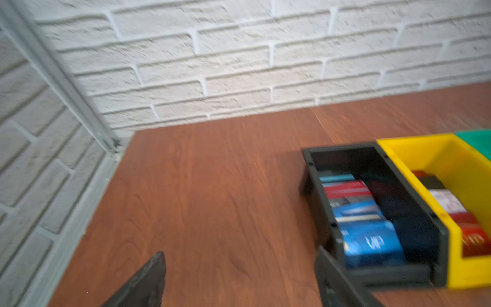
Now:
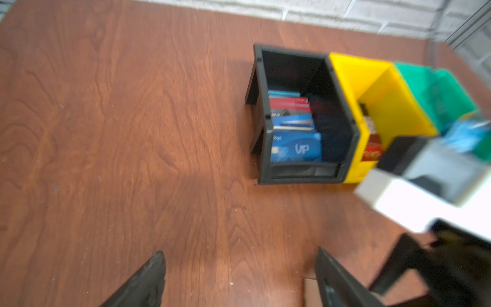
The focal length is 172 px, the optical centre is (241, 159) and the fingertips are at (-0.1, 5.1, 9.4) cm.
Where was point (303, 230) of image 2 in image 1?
out of view
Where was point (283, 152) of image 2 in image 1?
[354, 249]
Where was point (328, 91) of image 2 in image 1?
[387, 174]
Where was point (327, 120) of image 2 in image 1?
[394, 204]
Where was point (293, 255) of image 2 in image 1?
out of view
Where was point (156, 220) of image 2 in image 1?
out of view
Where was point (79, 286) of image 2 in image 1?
out of view
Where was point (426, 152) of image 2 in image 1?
out of view
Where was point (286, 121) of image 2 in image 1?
[347, 211]
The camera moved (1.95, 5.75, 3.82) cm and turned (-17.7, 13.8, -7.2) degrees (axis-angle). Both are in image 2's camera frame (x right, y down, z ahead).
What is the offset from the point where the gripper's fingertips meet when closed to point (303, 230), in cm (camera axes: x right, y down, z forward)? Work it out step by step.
Match in image 1: out of view, so can't triangulate
Depth by eye ~ 22.9 cm
Right of the camera ~ 8.3 cm
Down from the camera ~ 8.9 cm
From the fingertips = (right, down, depth) - fingertips = (8.3, 8.9, 22.9) - (-0.1, 5.1, 9.4) = (8.4, 3.8, 13.5) cm
Between the fingers? no
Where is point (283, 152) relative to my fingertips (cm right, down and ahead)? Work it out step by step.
Match in image 1: (354, 249)
Lens distortion: small, but non-square pixels can throw off triangulation
Depth by eye ~ 25.3 cm
Right of the camera = (x - centre x) * depth / focal length = (283 - 241) * 25.3 / 172 = 6.2 cm
Down from the camera = (y - centre y) * depth / focal length = (152 - 159) * 25.3 / 172 = -1.0 cm
From the fingertips = (right, down, depth) - fingertips = (6.2, -1.0, 25.3) - (-0.1, 5.1, 9.4) = (6.3, -6.1, 15.9) cm
Between the fingers? no
